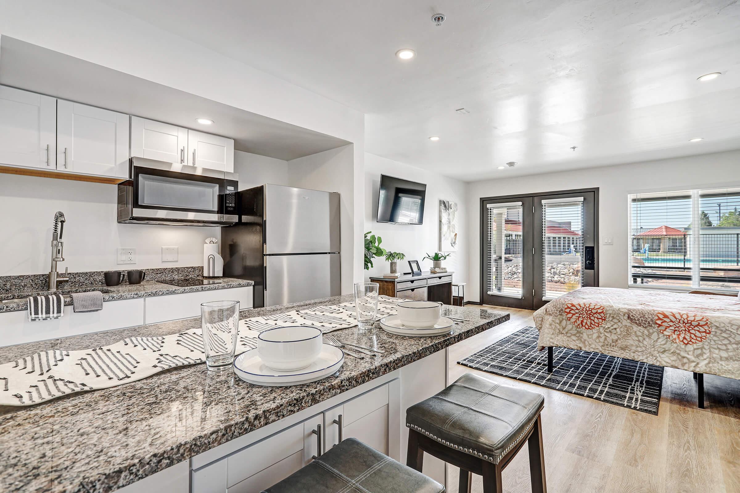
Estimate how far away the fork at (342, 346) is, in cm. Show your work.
Endpoints: (322, 337), (364, 357)
Real span ≈ 13.1 cm
Apparent span = √((364 - 322)² + (357 - 337)²) = 47 px
Focal length ≈ 360 px
Depth = focal length × real span / apparent span = 360 × 13.1 / 47 = 100.3 cm
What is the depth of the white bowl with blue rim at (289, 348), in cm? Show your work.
Endpoints: (257, 348), (321, 348)
Real span ≈ 13.9 cm
Apparent span = 321 - 257 = 64 px
Depth = focal length × real span / apparent span = 360 × 13.9 / 64 = 78.2 cm
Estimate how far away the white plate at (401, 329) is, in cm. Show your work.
Endpoints: (379, 325), (452, 327)
Real span ≈ 23.0 cm
Apparent span = √((452 - 379)² + (327 - 325)²) = 73 px
Depth = focal length × real span / apparent span = 360 × 23.0 / 73 = 113.4 cm
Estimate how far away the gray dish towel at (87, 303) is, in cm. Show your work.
Endpoints: (73, 303), (103, 300)
Real span ≈ 16.7 cm
Apparent span = √((103 - 73)² + (303 - 300)²) = 30 px
Depth = focal length × real span / apparent span = 360 × 16.7 / 30 = 200.4 cm
